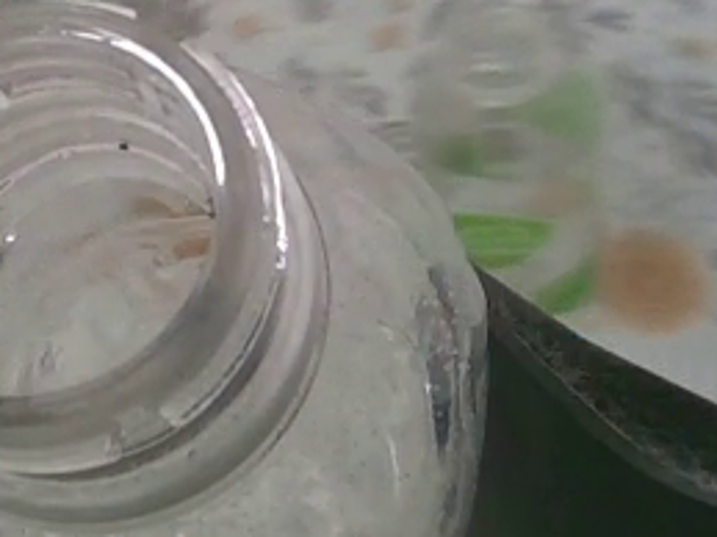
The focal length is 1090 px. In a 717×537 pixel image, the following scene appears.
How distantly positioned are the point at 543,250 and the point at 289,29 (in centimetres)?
21.0

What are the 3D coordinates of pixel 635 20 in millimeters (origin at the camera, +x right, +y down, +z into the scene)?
(120, -110, 492)

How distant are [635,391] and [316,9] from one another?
442 mm

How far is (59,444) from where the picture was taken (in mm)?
91

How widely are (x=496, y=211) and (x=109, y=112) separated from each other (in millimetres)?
251

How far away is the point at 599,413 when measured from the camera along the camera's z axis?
9.5cm

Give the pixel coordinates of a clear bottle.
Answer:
(137, 311)

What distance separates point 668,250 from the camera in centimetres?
44.2

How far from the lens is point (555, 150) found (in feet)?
1.09

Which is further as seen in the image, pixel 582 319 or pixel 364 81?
pixel 364 81

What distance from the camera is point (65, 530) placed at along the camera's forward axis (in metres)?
0.10

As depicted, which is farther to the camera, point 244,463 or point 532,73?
point 532,73

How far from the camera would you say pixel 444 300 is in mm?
123

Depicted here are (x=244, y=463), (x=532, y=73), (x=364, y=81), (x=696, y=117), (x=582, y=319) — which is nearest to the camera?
(x=244, y=463)

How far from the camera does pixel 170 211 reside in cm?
10.6

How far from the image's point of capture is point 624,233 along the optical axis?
1.468 ft

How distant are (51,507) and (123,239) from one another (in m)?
0.03

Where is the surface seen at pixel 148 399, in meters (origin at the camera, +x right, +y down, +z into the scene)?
(-0.018, 0.011, 0.091)
